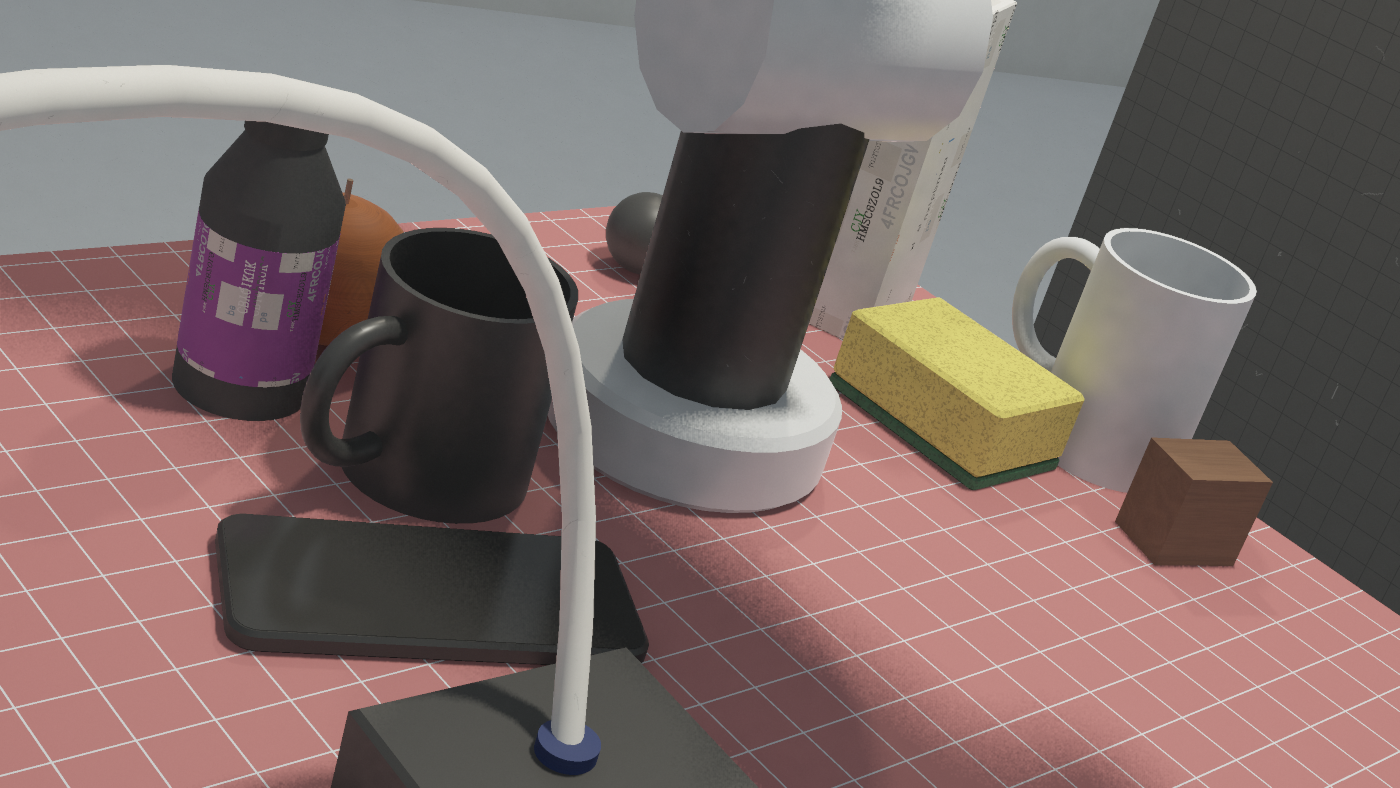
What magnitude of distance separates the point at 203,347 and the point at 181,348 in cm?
1.5

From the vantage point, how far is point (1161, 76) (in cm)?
125.7

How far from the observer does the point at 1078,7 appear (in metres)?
4.72

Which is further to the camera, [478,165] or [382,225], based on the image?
[382,225]

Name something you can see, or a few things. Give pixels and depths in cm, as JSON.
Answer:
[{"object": "phone", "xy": [407, 591], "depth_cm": 65.2}]

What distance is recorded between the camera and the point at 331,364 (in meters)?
0.66

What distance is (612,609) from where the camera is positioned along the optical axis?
67.5cm

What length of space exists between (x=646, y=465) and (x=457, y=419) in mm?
94

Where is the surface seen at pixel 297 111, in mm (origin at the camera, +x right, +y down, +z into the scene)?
(-82, -58, 399)

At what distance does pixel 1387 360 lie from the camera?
1165 mm

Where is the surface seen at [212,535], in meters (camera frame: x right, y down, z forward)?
(-0.166, 0.048, 0.665)

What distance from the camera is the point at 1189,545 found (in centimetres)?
82.7

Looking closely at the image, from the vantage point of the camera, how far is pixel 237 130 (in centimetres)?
321.8

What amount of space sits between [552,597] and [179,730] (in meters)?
0.14

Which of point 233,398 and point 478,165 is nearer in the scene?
point 478,165

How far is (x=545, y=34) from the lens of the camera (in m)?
4.07

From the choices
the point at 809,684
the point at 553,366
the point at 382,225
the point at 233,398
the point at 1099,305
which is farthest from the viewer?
the point at 1099,305

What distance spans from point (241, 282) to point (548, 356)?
0.687 feet
